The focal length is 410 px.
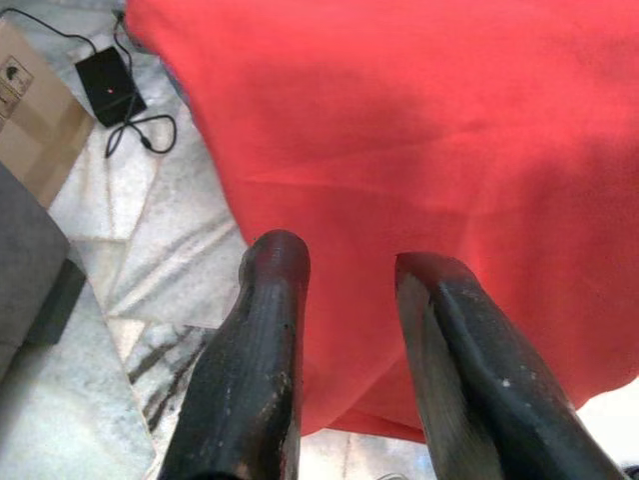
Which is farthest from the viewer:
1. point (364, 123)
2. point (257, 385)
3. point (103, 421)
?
point (103, 421)

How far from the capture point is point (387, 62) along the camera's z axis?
0.179 m

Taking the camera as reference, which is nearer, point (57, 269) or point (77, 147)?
point (57, 269)

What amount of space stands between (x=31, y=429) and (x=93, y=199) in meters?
0.391

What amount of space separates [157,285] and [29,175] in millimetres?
315

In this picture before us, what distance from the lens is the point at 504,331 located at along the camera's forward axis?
63 mm

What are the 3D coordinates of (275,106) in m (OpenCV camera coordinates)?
(-0.024, -0.068, 0.207)

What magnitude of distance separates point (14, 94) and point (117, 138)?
17.8cm

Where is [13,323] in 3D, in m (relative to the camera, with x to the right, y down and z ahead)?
(-0.411, 0.112, 0.538)

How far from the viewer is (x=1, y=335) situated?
524 mm

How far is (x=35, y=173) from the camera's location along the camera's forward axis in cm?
72.4

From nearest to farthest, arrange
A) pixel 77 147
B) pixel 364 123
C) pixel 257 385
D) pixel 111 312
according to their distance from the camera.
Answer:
pixel 257 385 → pixel 364 123 → pixel 111 312 → pixel 77 147

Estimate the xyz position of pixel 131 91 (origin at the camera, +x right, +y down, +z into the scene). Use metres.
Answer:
(-0.388, -0.301, 0.821)

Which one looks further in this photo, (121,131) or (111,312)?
(121,131)

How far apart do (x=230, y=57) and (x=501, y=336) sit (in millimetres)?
196

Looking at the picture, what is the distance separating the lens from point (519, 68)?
0.174 meters

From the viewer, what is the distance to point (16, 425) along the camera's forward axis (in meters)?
0.586

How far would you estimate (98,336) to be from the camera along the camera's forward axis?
63.4cm

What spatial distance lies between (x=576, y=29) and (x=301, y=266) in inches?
6.70

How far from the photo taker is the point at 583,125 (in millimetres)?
174

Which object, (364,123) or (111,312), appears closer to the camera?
(364,123)

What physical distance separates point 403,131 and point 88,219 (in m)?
0.726

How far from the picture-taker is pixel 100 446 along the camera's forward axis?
1.837ft
